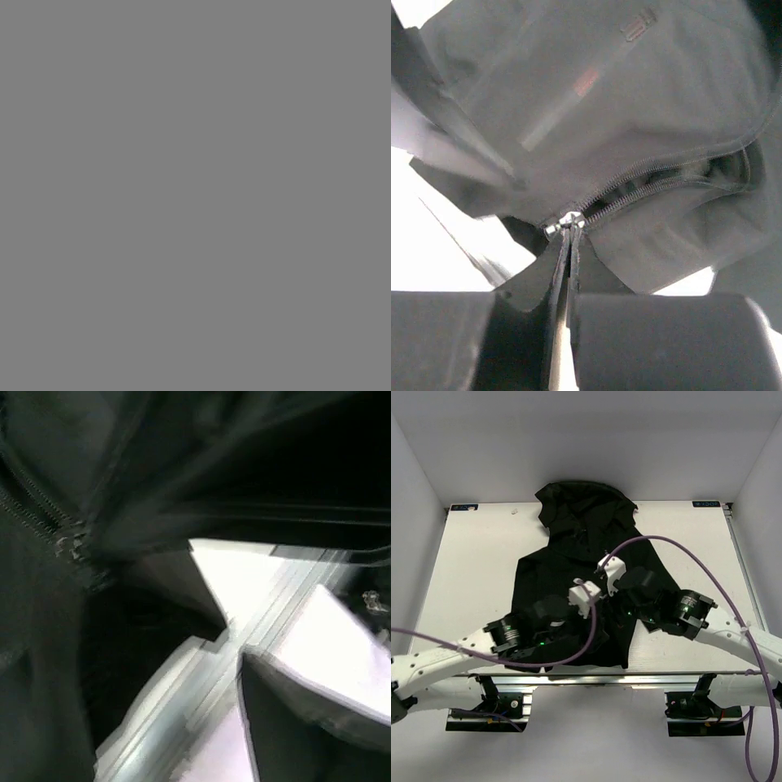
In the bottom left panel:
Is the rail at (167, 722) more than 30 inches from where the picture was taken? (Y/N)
N

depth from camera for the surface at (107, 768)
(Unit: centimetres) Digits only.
30.6

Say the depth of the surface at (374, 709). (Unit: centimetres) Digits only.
39.3

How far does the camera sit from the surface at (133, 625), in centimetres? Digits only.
33.2

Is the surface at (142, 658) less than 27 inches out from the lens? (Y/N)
Y

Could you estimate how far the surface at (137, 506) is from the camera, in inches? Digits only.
3.7

